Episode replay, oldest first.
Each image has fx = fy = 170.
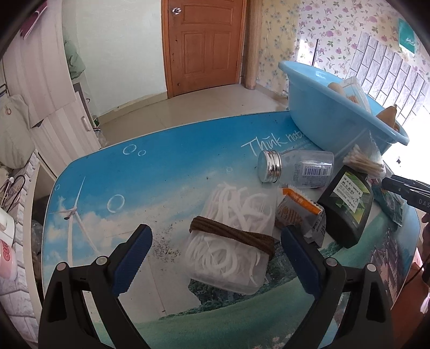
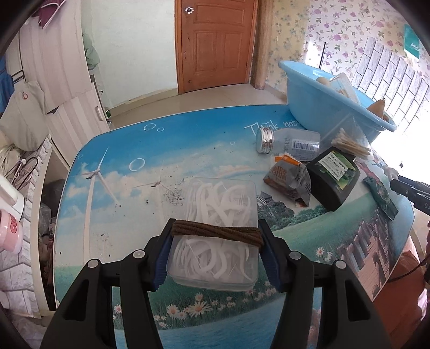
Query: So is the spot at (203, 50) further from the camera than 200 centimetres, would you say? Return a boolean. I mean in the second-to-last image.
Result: False
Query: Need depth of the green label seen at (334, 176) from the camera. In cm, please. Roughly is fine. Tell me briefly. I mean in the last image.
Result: Around 15 centimetres.
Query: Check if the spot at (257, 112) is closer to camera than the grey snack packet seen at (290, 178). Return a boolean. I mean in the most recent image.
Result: False
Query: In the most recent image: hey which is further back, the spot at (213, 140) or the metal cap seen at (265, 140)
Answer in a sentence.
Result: The spot at (213, 140) is the more distant one.
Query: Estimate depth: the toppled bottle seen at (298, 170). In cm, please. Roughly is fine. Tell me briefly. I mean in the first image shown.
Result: 14 centimetres or so.
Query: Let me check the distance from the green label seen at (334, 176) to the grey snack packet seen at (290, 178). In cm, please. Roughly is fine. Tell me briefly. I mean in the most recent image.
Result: Approximately 7 centimetres.
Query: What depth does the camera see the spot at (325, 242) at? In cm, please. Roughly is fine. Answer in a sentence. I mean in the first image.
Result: The depth is 12 centimetres.
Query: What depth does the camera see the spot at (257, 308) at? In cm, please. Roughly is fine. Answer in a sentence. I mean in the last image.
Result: That's 9 centimetres.
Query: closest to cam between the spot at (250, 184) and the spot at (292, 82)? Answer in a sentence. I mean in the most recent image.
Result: That's the spot at (250, 184).
